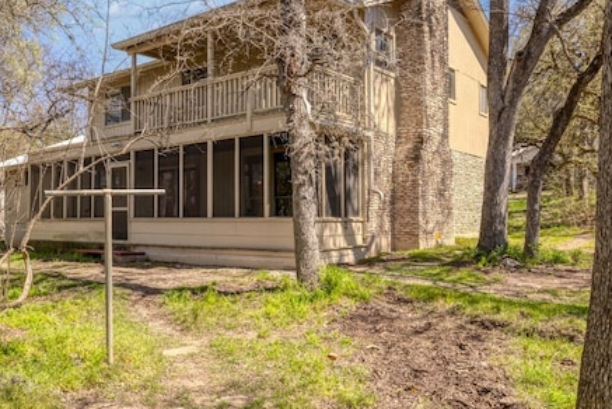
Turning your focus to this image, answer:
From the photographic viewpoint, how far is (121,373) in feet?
18.7

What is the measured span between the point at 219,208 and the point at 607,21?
432 inches

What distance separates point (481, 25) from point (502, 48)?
20.1ft

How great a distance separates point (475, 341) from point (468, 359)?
660mm

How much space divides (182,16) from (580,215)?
57.8 ft

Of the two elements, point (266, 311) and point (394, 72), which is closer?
point (266, 311)

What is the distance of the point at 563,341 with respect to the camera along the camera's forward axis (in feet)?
22.0

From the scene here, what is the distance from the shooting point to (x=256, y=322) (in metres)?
7.71

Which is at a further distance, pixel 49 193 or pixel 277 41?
pixel 277 41

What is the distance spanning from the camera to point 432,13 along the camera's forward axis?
15.2 meters

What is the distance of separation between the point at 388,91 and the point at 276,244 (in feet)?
16.9

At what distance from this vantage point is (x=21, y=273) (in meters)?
12.8

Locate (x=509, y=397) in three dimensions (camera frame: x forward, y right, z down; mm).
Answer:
(5192, 1735, 1646)

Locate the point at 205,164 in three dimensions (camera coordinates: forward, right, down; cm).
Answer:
(1406, -250, -99)

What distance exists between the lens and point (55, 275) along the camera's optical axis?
40.8 feet

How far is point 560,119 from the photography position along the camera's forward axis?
12.9 metres

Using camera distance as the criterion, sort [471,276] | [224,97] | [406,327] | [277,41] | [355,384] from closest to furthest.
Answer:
[355,384], [406,327], [277,41], [471,276], [224,97]

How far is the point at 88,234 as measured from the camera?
57.9 feet

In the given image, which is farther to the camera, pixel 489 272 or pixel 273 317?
pixel 489 272

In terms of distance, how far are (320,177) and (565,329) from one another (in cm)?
638

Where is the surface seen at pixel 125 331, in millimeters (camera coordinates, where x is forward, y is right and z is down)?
(7308, -2308, 1612)

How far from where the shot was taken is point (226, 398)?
5.19 metres

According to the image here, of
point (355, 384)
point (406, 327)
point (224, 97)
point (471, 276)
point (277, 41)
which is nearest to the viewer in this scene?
point (355, 384)
